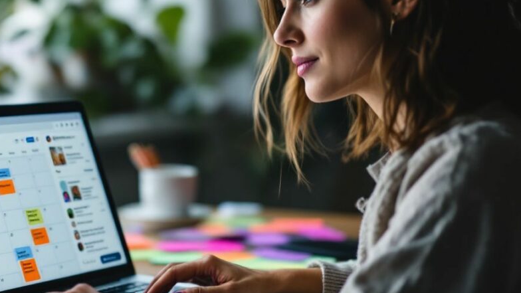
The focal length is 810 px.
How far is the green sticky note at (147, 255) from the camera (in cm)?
142.1
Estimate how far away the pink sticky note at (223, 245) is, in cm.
149.1
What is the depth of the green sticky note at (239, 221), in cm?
175.1
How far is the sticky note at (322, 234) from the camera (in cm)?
161.2
